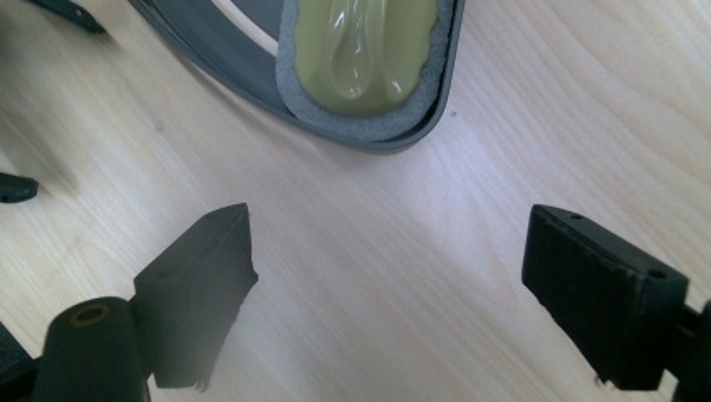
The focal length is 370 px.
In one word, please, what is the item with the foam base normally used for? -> Cleaning
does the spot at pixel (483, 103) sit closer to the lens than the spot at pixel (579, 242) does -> No.
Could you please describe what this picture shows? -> Two black gripper jaws are above a pale wooden surface, with a dark grey tray at the top holding a sponge that has a glossy olive-green handle.
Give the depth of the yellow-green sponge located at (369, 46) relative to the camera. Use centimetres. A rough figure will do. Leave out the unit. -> 15
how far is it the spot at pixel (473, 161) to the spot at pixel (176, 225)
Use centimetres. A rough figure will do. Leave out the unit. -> 17
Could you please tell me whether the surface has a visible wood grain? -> Yes, it does.
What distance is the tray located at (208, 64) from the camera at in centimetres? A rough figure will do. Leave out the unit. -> 20
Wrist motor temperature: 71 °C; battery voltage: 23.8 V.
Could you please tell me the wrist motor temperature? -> The wrist motor temperature is 71 °C.
